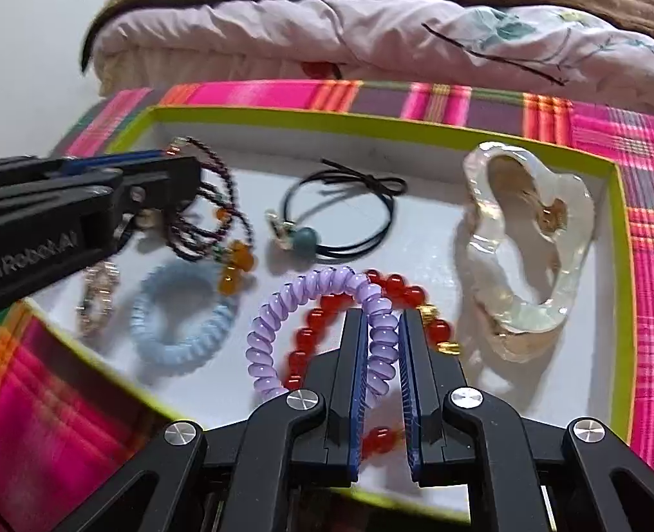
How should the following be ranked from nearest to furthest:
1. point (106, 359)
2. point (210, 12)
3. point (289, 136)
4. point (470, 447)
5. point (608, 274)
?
point (470, 447) < point (608, 274) < point (106, 359) < point (289, 136) < point (210, 12)

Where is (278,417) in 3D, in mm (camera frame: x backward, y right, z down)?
(-78, -11, 31)

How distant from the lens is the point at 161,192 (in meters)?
0.134

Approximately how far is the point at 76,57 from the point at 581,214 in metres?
1.561

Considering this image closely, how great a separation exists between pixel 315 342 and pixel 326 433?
77 millimetres

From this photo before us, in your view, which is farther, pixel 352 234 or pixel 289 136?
pixel 289 136

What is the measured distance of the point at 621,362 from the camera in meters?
0.102

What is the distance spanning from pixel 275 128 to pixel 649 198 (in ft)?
0.697

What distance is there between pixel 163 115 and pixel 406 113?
0.528 feet

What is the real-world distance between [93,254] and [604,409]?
157 mm

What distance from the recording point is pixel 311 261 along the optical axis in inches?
7.04

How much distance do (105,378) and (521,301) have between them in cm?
18.3

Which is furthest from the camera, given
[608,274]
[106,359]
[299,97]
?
[299,97]

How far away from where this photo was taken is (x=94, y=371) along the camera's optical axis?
17.1 centimetres

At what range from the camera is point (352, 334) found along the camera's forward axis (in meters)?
0.109

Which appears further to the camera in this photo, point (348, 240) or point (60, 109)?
point (60, 109)

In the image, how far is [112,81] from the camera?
0.644 m

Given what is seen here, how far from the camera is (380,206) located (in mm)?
189

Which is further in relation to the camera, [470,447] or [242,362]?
[242,362]

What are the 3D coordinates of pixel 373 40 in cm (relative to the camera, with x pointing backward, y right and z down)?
(-44.6, 5.4, -28.7)

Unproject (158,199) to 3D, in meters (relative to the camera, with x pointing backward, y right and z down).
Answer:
(-0.135, -0.062, -0.022)

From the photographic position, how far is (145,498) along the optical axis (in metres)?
0.061

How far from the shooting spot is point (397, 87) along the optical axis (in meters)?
0.244
